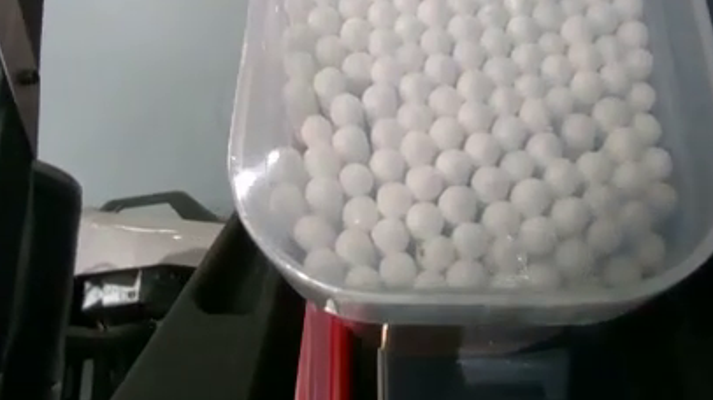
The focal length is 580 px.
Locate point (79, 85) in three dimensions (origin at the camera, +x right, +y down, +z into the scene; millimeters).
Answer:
(-559, -235, 1208)

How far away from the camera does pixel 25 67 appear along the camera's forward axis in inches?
14.58

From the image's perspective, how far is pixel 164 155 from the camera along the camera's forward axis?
118.8 centimetres

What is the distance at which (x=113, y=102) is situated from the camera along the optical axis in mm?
1192

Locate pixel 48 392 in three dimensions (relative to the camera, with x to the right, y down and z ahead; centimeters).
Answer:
(-19.0, 11.8, 38.1)

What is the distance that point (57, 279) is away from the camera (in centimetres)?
41.2

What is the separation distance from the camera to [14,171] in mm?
356

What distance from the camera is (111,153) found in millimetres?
1194

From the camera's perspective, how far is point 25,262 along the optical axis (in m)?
0.374

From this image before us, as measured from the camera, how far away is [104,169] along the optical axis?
120.3cm

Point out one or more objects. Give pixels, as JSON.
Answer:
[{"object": "swab heads", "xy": [478, 78]}]
